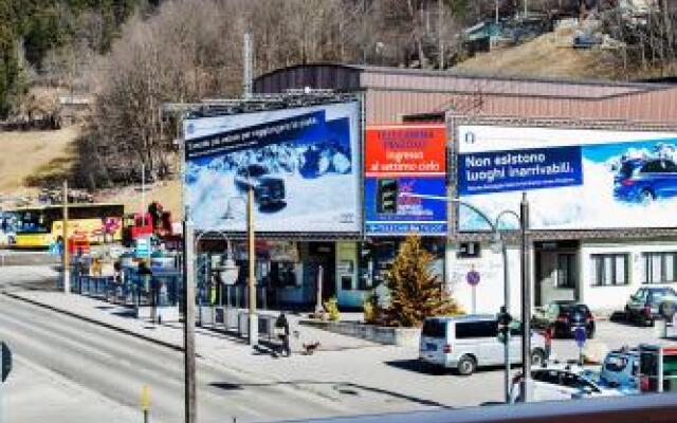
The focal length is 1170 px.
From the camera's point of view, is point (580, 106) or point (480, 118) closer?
point (480, 118)

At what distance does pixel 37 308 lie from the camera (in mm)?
53438

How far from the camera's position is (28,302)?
55.5 metres

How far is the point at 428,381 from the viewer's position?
3491cm

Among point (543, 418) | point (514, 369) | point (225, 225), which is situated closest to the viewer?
point (543, 418)

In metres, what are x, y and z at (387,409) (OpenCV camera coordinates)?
(1.28, 5.14, 30.42)

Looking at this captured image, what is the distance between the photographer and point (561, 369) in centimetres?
2889

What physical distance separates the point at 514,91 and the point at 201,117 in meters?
17.0

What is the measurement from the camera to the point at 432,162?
48.9m

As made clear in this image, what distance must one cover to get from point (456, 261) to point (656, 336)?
9036 millimetres

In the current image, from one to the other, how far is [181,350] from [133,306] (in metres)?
12.0

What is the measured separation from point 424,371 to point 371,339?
5951 mm

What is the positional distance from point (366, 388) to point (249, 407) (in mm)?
4208

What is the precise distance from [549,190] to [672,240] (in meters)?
7.59

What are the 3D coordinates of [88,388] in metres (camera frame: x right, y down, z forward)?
(-7.23, 5.12, 33.91)

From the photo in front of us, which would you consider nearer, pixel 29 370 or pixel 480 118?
pixel 29 370

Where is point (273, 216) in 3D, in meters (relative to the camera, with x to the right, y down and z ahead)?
(-3.00, 0.22, 54.19)

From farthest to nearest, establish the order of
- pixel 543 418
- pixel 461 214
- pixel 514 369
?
pixel 461 214
pixel 514 369
pixel 543 418

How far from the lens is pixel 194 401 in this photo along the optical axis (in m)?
24.5

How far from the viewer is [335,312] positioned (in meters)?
45.7

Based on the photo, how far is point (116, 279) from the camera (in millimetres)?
57000

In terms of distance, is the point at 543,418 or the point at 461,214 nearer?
the point at 543,418

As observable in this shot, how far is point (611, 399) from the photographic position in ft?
8.85
